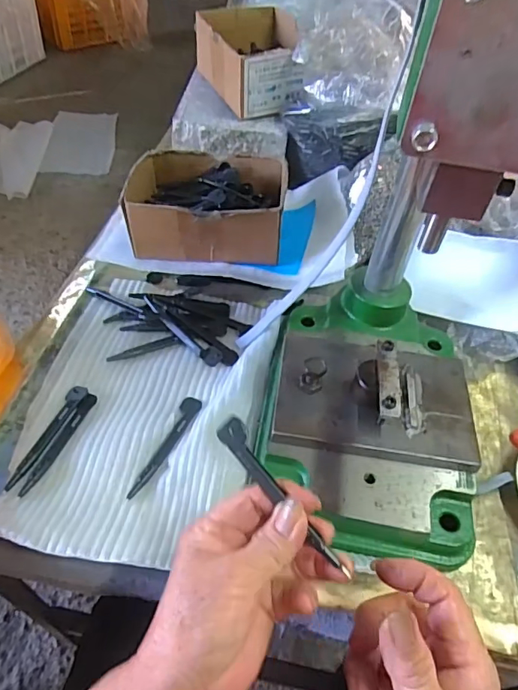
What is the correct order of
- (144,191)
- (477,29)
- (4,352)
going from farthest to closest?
(144,191) > (4,352) > (477,29)

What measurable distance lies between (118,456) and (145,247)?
23.1cm

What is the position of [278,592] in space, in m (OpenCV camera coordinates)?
(0.011, 0.136, 0.272)

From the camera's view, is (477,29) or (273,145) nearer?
(477,29)

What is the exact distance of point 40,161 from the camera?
1487mm

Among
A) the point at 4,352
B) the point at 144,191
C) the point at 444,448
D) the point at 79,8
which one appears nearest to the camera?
the point at 444,448

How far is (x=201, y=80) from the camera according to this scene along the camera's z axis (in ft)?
2.120

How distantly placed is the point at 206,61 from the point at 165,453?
19.83 inches

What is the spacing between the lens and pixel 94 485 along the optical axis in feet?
1.195

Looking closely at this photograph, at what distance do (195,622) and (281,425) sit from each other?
0.153 metres

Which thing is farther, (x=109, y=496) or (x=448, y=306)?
(x=448, y=306)

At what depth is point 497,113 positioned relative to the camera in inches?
8.09

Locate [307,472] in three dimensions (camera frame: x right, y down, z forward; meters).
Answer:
(0.034, 0.091, 0.351)

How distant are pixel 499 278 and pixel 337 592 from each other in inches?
12.71

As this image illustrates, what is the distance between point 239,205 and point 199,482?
0.304m

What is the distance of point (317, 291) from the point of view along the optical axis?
1.710ft

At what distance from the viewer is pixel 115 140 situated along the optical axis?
1657mm

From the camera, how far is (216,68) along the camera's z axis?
60.3cm

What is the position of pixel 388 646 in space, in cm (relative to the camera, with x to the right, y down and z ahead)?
(6.2, 14.5, 23.7)

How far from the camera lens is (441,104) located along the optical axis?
0.207m

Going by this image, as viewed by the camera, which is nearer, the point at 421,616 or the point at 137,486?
the point at 421,616

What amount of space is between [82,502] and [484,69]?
348 mm

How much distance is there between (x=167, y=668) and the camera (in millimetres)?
223
